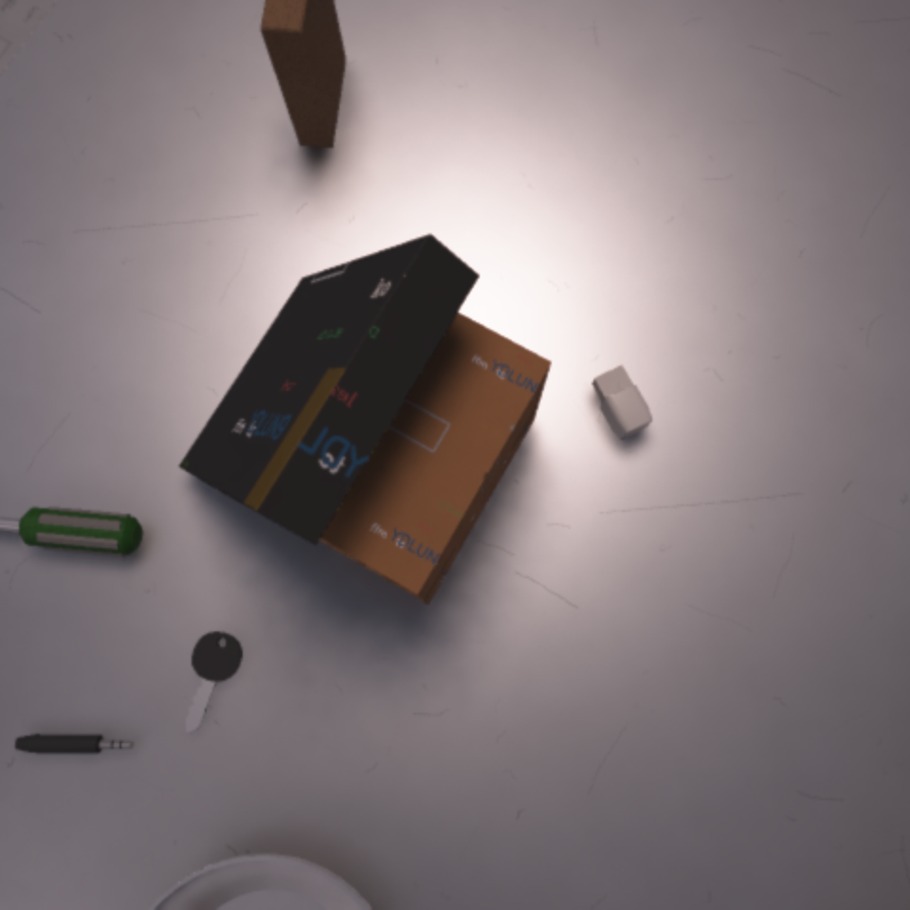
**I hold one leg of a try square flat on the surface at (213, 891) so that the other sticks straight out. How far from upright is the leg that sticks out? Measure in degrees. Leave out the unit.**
39

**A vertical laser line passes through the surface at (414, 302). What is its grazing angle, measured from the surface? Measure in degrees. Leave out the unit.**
57

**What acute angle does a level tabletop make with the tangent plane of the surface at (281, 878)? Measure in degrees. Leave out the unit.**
36

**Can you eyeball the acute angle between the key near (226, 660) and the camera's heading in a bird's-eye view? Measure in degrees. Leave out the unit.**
13

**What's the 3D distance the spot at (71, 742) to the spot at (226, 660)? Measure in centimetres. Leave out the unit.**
7.0

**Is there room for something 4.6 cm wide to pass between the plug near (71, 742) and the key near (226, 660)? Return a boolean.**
false

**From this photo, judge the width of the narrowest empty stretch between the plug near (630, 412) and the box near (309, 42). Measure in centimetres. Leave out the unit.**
17.3

